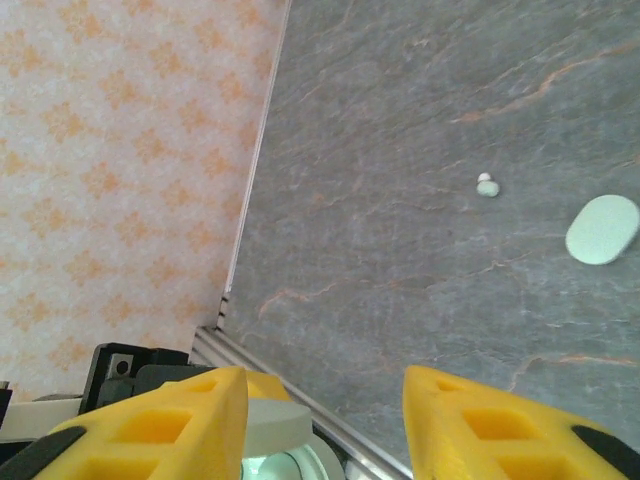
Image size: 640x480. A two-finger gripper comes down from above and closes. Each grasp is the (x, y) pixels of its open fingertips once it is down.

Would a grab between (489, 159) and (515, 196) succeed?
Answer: No

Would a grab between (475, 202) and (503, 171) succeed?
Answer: Yes

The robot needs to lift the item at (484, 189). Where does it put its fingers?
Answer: [[474, 200], [503, 174]]

